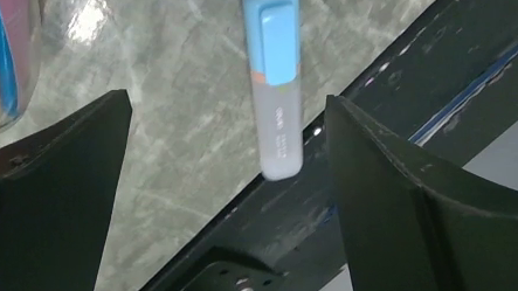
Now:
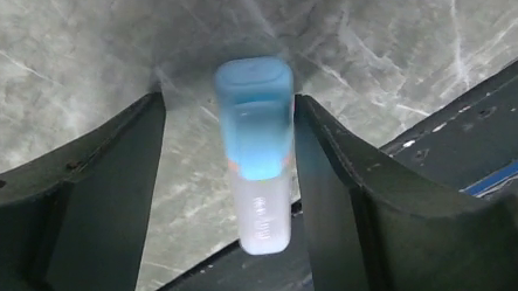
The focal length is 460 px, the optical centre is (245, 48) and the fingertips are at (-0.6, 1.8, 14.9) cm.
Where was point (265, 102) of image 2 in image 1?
[282, 7]
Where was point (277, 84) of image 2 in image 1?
out of view
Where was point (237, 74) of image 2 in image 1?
out of view
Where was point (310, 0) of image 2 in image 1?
out of view
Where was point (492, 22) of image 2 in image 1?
out of view
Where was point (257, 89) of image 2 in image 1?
out of view
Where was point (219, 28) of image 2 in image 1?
out of view
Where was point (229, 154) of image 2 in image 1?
[255, 66]
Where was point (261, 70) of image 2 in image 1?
out of view
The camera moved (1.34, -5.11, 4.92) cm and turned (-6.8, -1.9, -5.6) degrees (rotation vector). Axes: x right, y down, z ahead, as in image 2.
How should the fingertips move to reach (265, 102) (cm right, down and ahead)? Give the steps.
Same point in image 1: (282, 7)
Lens distortion: small
Without the rotation = (282, 7) rotated by (6.8, 1.9, 5.6) degrees = (305, -44)
Disparity in y = -44 - 102 = -146 px
Pixels from centre = -44 - 48 = -92 px
Depth = (focal length * move down - pixels from centre * move ahead) / disparity = (460 * (-5.11) - (-92) * 4.92) / (-146) = (-2350.6 - (-452.64)) / (-146) = -1897.96 / (-146) = 13.0 cm
Right of the camera = (x - centre x) * depth / focal length = (265 - 245) * 13.0 / 460 = 0.6 cm
Down from the camera = (y - centre y) * depth / focal length = (102 - 48) * 13.0 / 460 = 1.5 cm
Offset = (right, down, depth) - fingertips = (0.6, 1.5, 13.0) - (-0.6, 1.8, 14.9) = (1.2, -0.3, -1.9) cm
Between the fingers? maybe
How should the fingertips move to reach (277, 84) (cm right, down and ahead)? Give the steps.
Same point in image 1: out of view, so can't triangulate
Depth by eye ~ 13.6 cm
Right of the camera = (x - centre x) * depth / focal length = (277 - 245) * 13.6 / 460 = 0.9 cm
Down from the camera = (y - centre y) * depth / focal length = (84 - 48) * 13.6 / 460 = 1.1 cm
Offset = (right, down, depth) - fingertips = (0.9, 1.1, 13.6) - (-0.6, 1.8, 14.9) = (1.5, -0.7, -1.3) cm
Between the fingers? maybe
